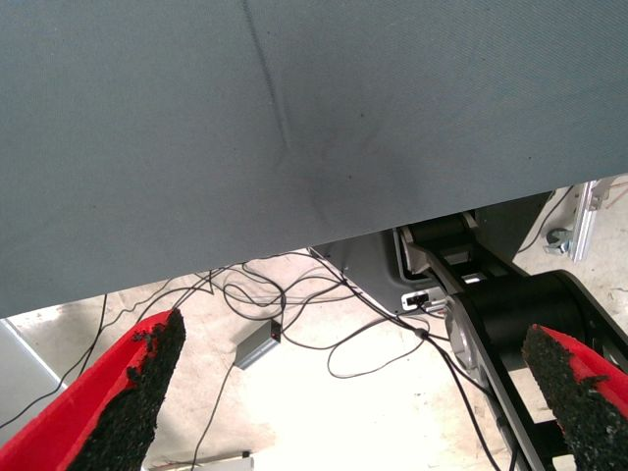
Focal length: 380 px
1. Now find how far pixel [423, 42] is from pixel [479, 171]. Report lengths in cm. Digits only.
8.6
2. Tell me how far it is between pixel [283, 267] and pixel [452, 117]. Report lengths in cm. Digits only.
106.7
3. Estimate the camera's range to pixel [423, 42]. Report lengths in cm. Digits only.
19.8
